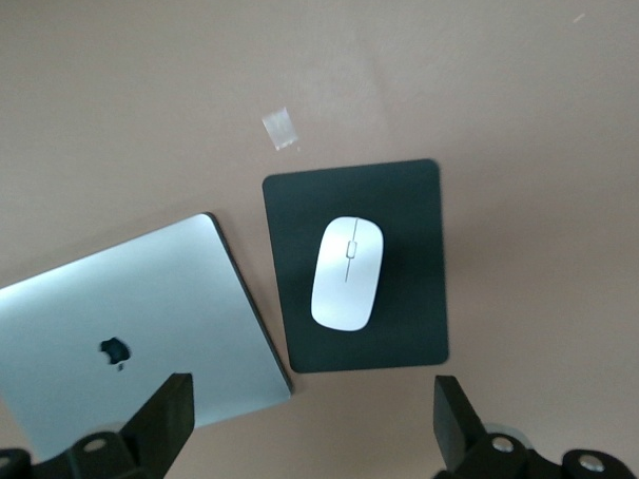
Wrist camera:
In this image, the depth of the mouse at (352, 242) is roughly 38.2 cm.
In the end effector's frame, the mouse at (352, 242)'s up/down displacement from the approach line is 3.2 cm up.
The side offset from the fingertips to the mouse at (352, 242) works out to 2.1 cm right.
